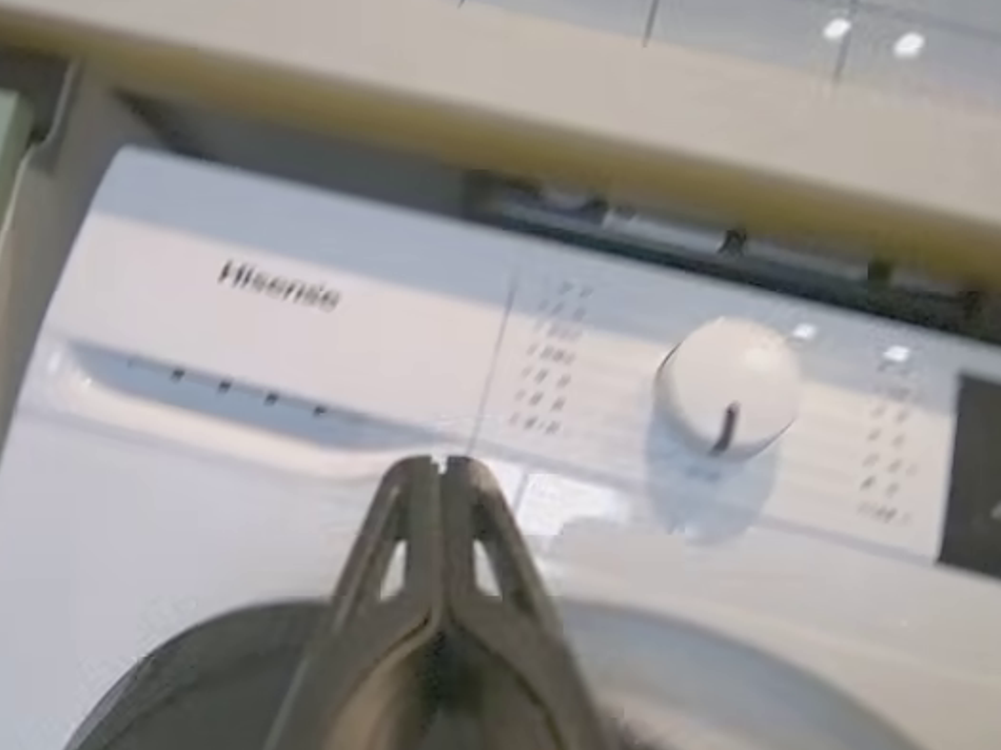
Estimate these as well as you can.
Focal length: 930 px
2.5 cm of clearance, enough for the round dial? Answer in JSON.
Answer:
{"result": false}
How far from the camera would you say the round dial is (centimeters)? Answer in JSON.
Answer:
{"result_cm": 35.7}
